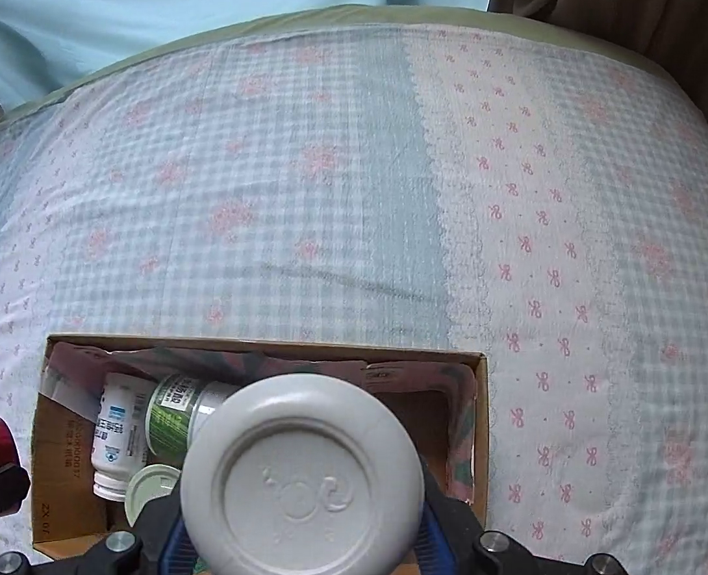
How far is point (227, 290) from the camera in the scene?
34.4 centimetres

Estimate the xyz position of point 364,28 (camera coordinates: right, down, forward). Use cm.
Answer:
(2.8, -37.2, 47.8)

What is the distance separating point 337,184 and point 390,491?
33.4cm

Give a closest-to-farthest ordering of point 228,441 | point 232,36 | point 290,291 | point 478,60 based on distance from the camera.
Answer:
point 228,441 → point 290,291 → point 478,60 → point 232,36

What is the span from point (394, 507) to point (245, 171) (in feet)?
1.25

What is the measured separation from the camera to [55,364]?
0.781ft

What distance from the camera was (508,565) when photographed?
6.1cm

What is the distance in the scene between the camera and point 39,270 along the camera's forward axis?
383 millimetres

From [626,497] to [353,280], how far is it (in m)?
0.31

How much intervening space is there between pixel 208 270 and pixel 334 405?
30.6 centimetres

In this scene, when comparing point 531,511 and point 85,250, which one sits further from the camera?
point 85,250

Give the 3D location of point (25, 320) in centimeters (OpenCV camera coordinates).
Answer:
(-39.2, 2.0, 35.8)

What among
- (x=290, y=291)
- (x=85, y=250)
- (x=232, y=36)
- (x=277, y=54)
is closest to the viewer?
(x=290, y=291)

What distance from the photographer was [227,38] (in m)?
0.51

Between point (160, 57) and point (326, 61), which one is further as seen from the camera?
point (160, 57)

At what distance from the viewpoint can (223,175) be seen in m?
0.40

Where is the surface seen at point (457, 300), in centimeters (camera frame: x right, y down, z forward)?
(8.6, 0.9, 32.5)

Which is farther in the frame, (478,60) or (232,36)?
(232,36)

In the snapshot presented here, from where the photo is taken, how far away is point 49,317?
35.5cm

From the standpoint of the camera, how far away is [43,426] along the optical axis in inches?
8.61

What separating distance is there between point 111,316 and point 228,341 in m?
0.21

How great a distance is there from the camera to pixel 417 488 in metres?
0.08

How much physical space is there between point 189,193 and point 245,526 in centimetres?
38.5
